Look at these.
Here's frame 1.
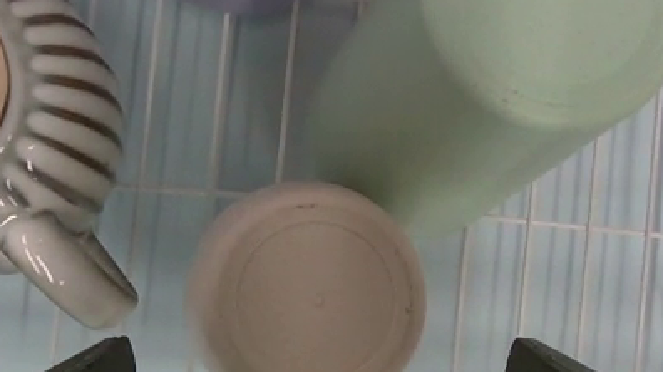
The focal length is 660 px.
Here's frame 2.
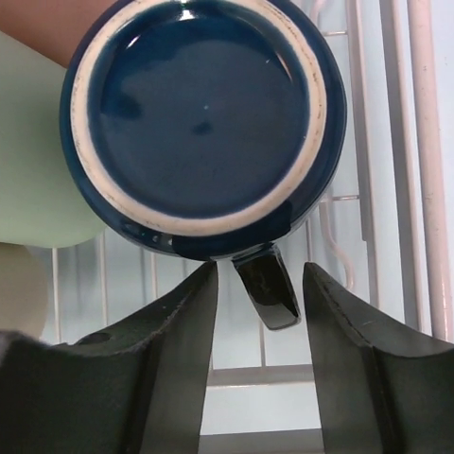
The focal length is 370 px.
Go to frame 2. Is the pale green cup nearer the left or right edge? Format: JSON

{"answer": "left"}

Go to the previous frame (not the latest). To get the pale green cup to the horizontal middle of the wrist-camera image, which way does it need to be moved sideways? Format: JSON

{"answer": "left"}

